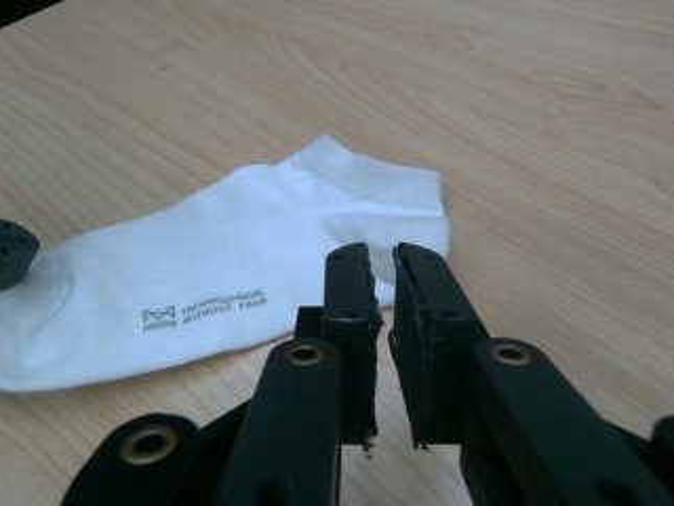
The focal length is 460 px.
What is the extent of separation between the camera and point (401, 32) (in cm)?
27.4

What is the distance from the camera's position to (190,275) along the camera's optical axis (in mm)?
174

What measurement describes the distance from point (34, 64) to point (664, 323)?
0.378 metres

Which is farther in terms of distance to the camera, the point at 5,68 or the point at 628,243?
the point at 5,68

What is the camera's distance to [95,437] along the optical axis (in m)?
0.144

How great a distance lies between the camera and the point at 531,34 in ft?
0.842

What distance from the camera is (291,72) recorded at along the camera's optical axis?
0.857 ft

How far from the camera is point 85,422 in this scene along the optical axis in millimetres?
147

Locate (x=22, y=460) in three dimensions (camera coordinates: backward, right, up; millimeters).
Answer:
(-142, -97, -64)

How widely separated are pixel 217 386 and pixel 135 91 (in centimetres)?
19.9

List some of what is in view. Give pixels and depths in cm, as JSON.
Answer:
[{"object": "sock", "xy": [213, 275], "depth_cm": 17.3}]

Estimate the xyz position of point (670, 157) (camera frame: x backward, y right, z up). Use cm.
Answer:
(-18.7, 13.9, 4.0)

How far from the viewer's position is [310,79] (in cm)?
25.5

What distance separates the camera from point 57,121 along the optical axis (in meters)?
0.259

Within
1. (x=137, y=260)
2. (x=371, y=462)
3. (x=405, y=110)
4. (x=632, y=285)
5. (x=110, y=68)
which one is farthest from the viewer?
(x=110, y=68)

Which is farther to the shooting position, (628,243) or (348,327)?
(628,243)

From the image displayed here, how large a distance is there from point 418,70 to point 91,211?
0.179m

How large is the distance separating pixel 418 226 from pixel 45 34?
0.325m
